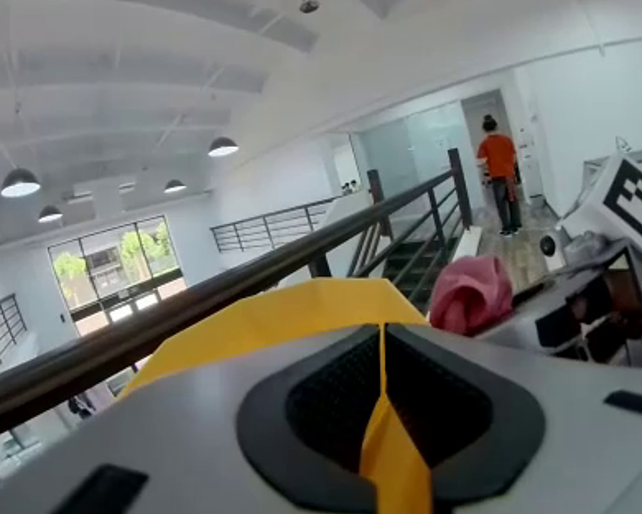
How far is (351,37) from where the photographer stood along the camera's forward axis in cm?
295.2

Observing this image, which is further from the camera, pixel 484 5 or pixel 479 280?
pixel 484 5

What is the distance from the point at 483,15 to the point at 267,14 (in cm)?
304.7

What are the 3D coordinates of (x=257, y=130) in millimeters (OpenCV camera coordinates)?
(-1367, -2464, 4648)

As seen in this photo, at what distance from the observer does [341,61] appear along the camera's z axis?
324.6 centimetres

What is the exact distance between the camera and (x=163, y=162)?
5272 mm

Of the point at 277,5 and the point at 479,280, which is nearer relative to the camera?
the point at 479,280

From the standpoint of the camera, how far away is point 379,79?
314.4 cm

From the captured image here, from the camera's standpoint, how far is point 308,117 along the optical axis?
402.1 centimetres

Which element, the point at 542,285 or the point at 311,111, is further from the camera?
the point at 311,111

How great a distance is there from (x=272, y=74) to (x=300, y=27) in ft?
4.105

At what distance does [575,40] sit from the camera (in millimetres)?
1345

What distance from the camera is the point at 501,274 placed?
0.139m

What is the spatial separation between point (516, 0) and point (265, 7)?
3467 millimetres

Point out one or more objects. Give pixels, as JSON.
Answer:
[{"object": "yellow wall", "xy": [392, 450]}]

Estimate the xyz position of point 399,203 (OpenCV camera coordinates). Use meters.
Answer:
(0.433, -0.295, 1.316)

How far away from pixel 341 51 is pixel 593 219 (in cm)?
444.7

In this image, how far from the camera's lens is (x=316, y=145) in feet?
14.263
